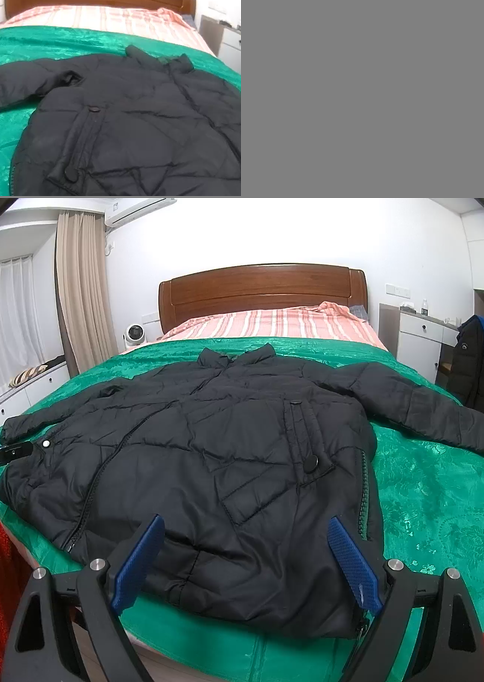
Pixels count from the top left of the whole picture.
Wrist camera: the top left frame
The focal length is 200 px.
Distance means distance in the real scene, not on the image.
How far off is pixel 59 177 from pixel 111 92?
0.211 m

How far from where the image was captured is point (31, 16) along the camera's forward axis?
166.1cm

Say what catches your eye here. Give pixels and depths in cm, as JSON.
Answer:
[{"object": "black puffer jacket", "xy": [143, 155], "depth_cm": 19.5}]

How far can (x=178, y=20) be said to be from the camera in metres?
1.792

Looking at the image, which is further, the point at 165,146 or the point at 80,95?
the point at 80,95

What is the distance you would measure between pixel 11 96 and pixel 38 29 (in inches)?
32.73

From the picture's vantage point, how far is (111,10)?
1682 mm

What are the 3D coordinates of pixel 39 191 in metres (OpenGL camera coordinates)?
(-0.056, -0.066, -0.124)

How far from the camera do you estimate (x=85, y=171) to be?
17.0cm

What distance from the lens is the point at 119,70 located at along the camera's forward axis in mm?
472

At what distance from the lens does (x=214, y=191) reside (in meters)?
0.173

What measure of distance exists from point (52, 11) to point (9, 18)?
0.677 m

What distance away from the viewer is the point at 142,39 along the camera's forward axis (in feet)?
3.629

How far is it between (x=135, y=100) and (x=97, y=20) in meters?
1.362

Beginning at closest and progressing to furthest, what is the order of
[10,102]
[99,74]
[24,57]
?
[10,102], [99,74], [24,57]

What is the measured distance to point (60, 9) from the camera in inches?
64.95

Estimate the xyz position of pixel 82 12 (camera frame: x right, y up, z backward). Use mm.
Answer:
(-278, 736, -1592)

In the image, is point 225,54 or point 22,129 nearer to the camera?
point 22,129
